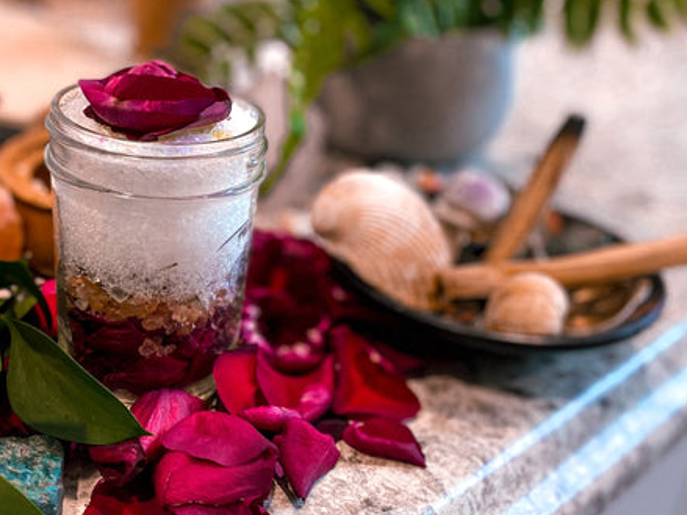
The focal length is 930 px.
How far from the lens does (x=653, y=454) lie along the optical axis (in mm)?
545

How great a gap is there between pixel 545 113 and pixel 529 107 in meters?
0.03

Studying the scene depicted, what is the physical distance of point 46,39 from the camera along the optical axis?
1.03 m

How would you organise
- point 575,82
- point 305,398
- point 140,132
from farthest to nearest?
point 575,82, point 305,398, point 140,132

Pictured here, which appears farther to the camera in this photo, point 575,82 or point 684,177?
point 575,82

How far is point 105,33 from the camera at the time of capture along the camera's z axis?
1112 millimetres

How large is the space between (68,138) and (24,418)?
0.37 feet

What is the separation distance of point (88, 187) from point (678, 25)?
1374 mm

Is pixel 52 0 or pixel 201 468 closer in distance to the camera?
pixel 201 468

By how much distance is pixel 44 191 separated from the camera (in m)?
0.49

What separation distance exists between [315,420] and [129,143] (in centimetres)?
17

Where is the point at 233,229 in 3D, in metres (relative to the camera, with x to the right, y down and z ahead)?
(-0.05, -0.01, 0.40)

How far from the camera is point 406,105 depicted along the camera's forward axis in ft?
2.48

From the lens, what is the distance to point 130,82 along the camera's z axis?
363mm

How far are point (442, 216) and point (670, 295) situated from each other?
18 cm

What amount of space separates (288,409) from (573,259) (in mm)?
216

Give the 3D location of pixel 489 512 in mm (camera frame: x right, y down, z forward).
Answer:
(66, 118, 444)

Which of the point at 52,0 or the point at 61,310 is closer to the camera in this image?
the point at 61,310

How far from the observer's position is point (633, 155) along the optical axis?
0.95 m

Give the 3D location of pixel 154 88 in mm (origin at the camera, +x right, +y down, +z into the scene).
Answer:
(-75, -67, 361)

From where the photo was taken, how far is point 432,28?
71 centimetres

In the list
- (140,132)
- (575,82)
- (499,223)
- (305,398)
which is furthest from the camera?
(575,82)

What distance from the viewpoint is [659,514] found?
680 mm
